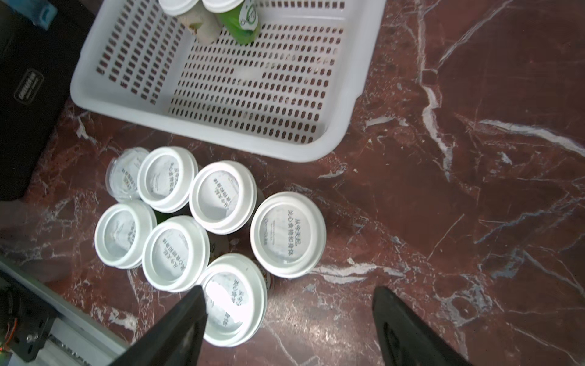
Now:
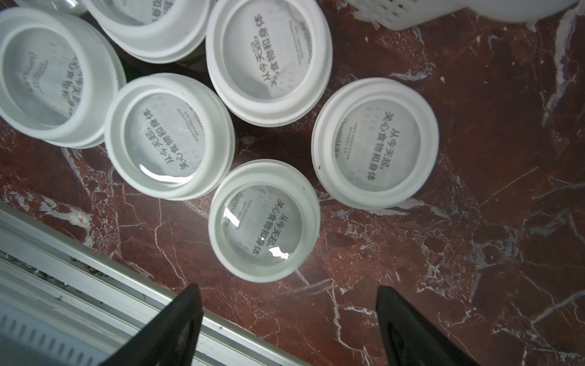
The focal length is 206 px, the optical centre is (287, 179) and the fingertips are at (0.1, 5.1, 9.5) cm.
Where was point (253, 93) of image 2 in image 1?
[215, 217]
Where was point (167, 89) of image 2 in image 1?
[172, 226]
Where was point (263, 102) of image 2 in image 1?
[217, 221]
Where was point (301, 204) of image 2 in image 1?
[244, 280]
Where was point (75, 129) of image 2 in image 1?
[130, 256]
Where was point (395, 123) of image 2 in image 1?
[296, 215]
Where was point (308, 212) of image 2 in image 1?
[247, 286]
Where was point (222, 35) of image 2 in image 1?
[197, 193]
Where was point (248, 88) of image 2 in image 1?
[213, 215]
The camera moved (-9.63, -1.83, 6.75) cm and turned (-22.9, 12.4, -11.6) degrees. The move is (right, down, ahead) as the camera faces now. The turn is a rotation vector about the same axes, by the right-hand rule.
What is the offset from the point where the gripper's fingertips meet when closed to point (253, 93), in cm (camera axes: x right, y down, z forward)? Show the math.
Match in image 1: (215, 217)
Lens distortion: small
With the camera's turn undone = (215, 217) rotated by (22.9, -12.4, 11.6) degrees = (159, 111)
Parallax in x = 159 - 253 = -94 px
Pixels from centre = 159 - 287 = -128 px
Depth = (focal length * move right - pixels from centre * move ahead) / parallax = (206 * (-9.63) - (-128) * 6.75) / (-94) = (-1983.78 - (-864)) / (-94) = -1119.78 / (-94) = 11.9 cm
Right of the camera ≈ -2.0 cm
Down from the camera ≈ -4.7 cm
Offset = (right, down, depth) - fingertips = (-2.0, -4.7, 11.9) - (0.1, 5.1, 9.5) = (-2.1, -9.8, 2.4) cm
Between the fingers? no
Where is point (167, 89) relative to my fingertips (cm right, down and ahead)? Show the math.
Match in image 1: (172, 226)
Lens distortion: small
With the camera's turn undone = (172, 226) rotated by (22.9, -12.4, 11.6) degrees = (102, 110)
Parallax in x = 102 - 167 = -65 px
Pixels from centre = 102 - 287 = -185 px
Depth = (focal length * move right - pixels from centre * move ahead) / parallax = (206 * (-9.63) - (-185) * 6.75) / (-65) = (-1983.78 - (-1248.75)) / (-65) = -735.03 / (-65) = 11.3 cm
Right of the camera ≈ -6.6 cm
Down from the camera ≈ -4.6 cm
Offset = (right, down, depth) - fingertips = (-6.6, -4.6, 11.3) - (0.1, 5.1, 9.5) = (-6.7, -9.7, 1.8) cm
Between the fingers? no
